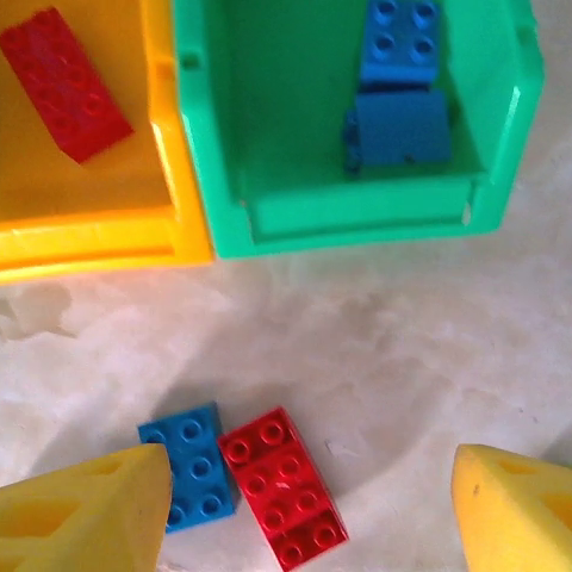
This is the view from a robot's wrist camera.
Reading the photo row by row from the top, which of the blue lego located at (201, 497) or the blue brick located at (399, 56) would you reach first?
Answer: The blue brick.
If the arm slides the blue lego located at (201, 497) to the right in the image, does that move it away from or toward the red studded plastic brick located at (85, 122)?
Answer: Away from.
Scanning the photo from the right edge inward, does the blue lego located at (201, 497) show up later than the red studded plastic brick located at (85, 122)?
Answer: No.
